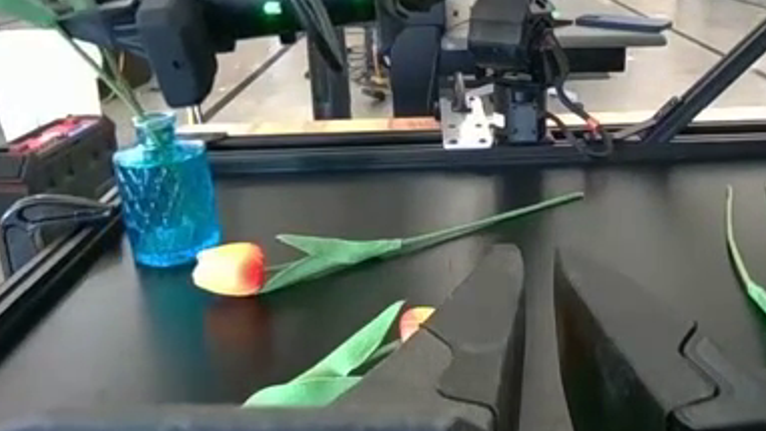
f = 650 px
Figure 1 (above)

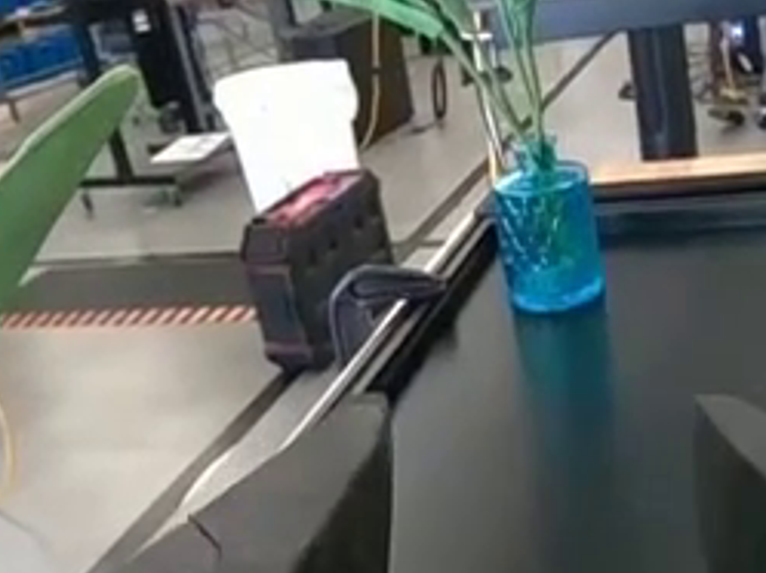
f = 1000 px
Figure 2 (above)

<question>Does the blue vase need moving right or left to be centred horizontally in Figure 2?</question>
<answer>left</answer>
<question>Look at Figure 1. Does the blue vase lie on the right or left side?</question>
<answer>left</answer>
